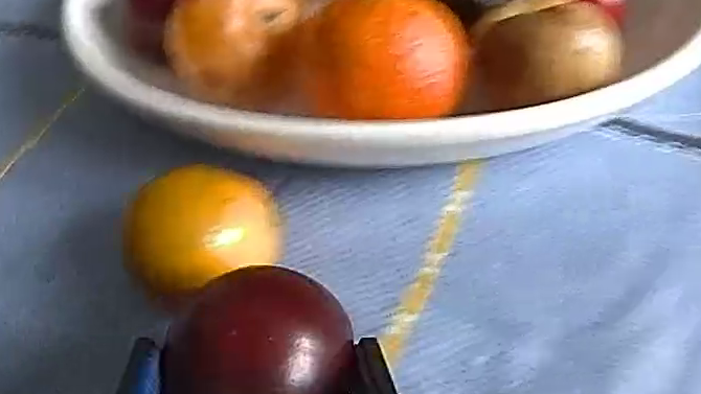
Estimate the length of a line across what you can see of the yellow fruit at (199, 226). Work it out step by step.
Real size ≈ 3.8 cm
Opposite edges: (125, 258), (271, 197)
Size in pixels = √((271 - 125)² + (258 - 197)²) = 158 px
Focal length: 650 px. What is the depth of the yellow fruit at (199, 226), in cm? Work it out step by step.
Depth = focal length × real size / size in pixels = 650 × 3.8 / 158 = 15.6 cm
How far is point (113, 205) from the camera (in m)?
0.205
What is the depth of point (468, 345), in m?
0.146
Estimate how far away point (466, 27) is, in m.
0.191
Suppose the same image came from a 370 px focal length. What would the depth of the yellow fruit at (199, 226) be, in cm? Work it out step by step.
Depth = focal length × real size / size in pixels = 370 × 3.8 / 158 = 8.9 cm
